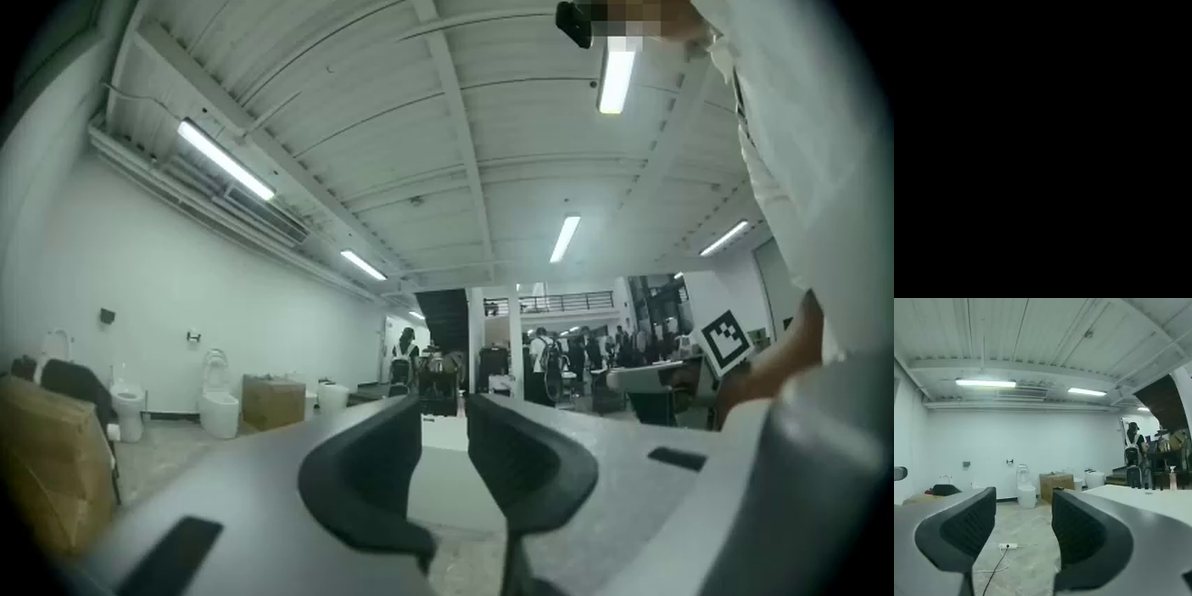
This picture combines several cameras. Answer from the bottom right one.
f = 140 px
Q1. Where along the depth axis is pixel column 1091, row 456, counting from the camera?
A1. It's roughly 471 cm from the lens.

Q2. From where this photo was taken, how far away is pixel column 935, row 330?
A2. Somewhere near 114 cm.

Q3. what is distance of pixel column 1095, row 349 to the camera
A3. It's 211 cm away.

